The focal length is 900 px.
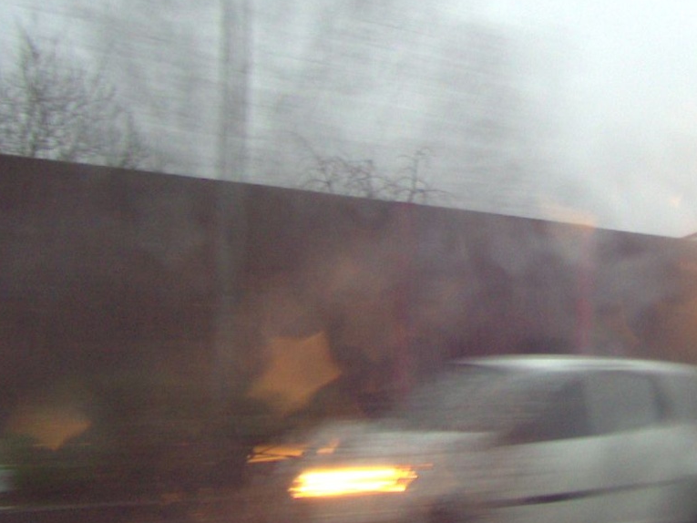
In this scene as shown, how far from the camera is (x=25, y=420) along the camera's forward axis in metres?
2.32

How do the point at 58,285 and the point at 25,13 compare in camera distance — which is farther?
the point at 58,285

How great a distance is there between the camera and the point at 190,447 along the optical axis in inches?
88.6

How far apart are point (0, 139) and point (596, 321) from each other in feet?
38.9

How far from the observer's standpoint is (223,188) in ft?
6.36

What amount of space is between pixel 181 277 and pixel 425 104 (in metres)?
0.96

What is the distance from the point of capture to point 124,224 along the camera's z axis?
6.49 feet

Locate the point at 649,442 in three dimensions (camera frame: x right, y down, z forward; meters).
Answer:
(2.23, 1.28, 6.36)

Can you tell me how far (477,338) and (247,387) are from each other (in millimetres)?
631

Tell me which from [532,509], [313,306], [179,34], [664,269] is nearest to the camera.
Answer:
[179,34]

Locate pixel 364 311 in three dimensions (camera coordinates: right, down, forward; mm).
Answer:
(45, 126, 2338)

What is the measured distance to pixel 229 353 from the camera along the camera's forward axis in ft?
7.75

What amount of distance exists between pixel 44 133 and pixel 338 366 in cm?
88

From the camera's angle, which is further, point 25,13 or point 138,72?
point 138,72

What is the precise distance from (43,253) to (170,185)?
32cm

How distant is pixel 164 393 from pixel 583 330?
11665mm

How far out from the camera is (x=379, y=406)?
266 cm

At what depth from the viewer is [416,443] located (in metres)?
2.71

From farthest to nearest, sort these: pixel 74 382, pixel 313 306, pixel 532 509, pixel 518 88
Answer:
pixel 532 509 > pixel 313 306 > pixel 518 88 > pixel 74 382

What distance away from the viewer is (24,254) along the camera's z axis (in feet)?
6.51

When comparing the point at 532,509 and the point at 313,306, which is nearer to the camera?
the point at 313,306

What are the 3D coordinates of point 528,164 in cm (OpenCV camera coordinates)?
(50, -26, 248)

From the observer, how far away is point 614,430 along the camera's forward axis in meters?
6.19
